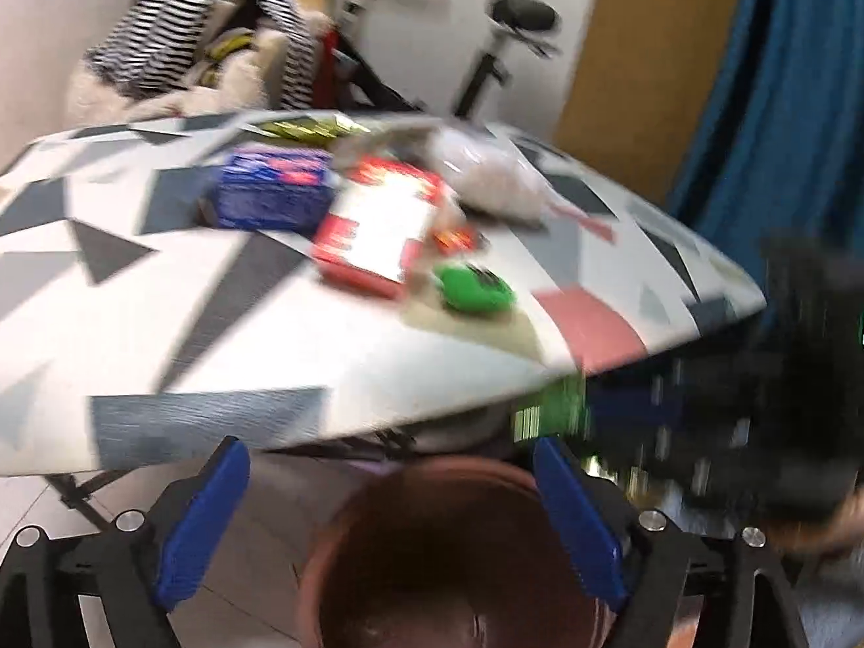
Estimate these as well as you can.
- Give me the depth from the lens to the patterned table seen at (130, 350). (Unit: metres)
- 0.179 metres.
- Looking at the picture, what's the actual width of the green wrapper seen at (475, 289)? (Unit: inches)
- 1.1 inches.
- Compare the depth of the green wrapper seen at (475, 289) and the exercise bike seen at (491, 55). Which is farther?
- The exercise bike.
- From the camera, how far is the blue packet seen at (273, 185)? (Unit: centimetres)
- 25.8 centimetres.
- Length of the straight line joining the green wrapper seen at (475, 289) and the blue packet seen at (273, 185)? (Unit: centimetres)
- 15.2 centimetres.
